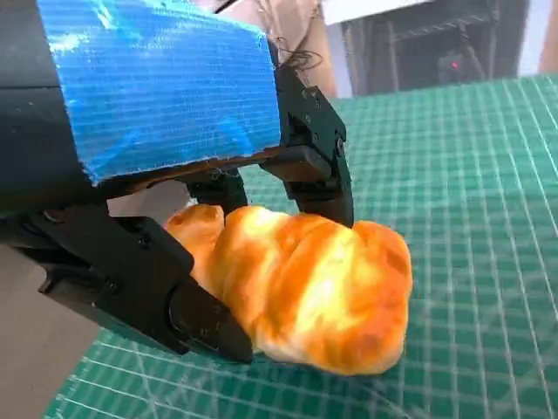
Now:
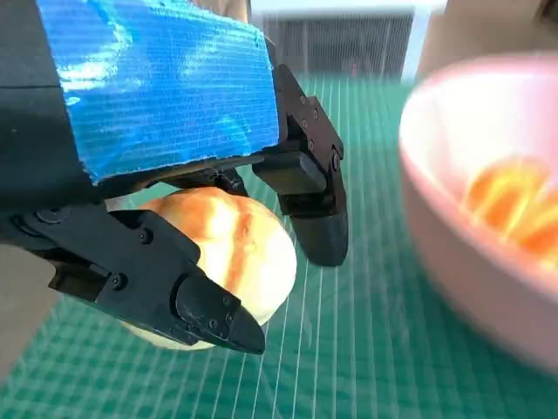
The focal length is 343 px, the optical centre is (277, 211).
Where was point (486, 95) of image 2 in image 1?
out of view
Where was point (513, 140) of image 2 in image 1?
out of view
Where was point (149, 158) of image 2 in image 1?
on the gripper
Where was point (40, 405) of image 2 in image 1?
out of view
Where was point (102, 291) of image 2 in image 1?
on the gripper
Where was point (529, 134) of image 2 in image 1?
out of view
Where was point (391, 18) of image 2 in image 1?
out of view
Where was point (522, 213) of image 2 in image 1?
out of view
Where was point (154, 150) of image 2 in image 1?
on the gripper
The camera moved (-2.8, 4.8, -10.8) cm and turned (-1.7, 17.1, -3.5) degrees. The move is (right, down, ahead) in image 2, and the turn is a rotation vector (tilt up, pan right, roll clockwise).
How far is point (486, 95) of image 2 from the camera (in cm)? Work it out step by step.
Match in image 1: out of view, so can't triangulate
Depth by eye: about 21.5 cm
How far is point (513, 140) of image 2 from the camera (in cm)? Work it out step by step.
Match in image 1: out of view, so can't triangulate
Depth by eye: about 23.0 cm
